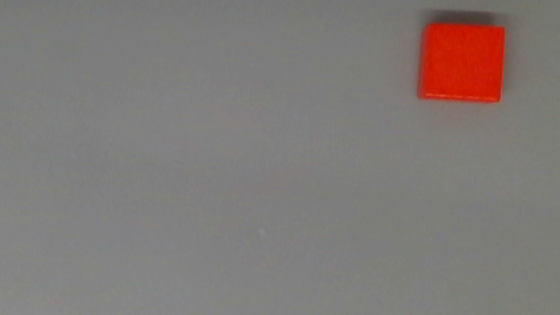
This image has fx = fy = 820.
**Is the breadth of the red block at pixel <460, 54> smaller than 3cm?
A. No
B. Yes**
A

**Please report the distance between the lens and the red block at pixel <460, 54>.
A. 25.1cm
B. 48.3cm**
B

